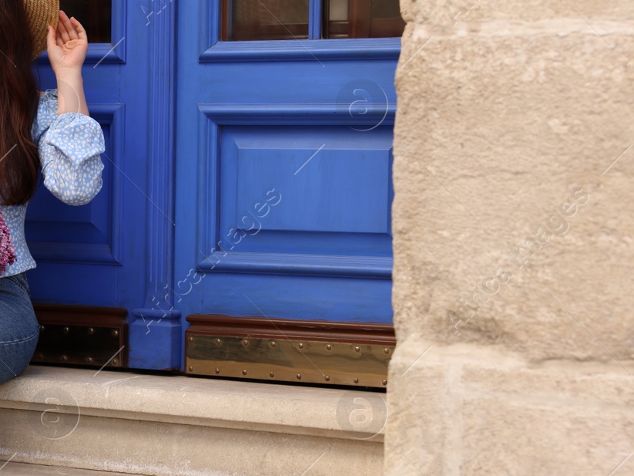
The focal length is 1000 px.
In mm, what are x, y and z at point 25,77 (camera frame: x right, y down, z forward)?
(-760, -420, 2571)

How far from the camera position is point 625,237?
166 cm

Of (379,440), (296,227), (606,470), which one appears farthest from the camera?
(296,227)

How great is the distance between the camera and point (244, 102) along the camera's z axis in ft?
8.95

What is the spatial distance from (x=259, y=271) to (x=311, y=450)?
0.58 meters

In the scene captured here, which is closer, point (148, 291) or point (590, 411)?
point (590, 411)

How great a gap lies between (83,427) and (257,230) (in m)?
0.71

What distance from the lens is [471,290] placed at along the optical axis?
1.72m

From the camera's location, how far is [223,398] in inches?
93.0

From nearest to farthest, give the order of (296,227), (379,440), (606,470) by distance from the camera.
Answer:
(606,470)
(379,440)
(296,227)

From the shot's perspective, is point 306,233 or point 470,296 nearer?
point 470,296

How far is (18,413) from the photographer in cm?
245

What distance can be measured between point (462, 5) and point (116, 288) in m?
1.47

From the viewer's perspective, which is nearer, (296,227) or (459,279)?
(459,279)

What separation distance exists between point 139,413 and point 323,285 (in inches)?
24.1

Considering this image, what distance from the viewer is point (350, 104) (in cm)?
265

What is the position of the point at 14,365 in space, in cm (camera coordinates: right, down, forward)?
(-74, 31, 240)

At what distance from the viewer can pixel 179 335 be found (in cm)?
278

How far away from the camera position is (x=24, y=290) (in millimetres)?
2546

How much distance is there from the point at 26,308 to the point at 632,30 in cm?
157

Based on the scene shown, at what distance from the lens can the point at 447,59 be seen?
5.67 ft

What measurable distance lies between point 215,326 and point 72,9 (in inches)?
39.6

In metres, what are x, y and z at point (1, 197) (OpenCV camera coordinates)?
(-0.80, -0.10, 2.48)
